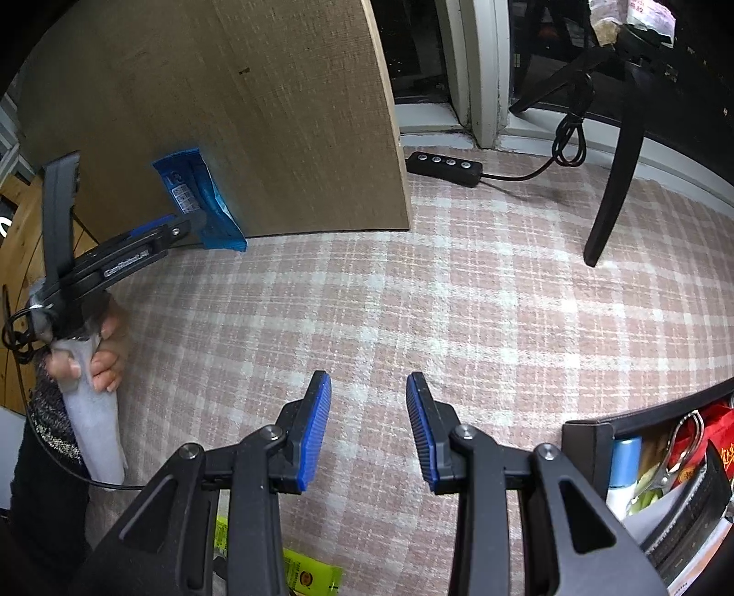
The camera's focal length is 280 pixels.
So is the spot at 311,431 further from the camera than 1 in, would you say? Yes.
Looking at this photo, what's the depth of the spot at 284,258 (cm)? 24.0 cm.
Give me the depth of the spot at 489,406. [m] 0.159 m.
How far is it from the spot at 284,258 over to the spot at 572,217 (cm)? 25.7 cm.
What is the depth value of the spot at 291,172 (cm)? 18.9 cm.
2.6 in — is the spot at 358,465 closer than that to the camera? No.
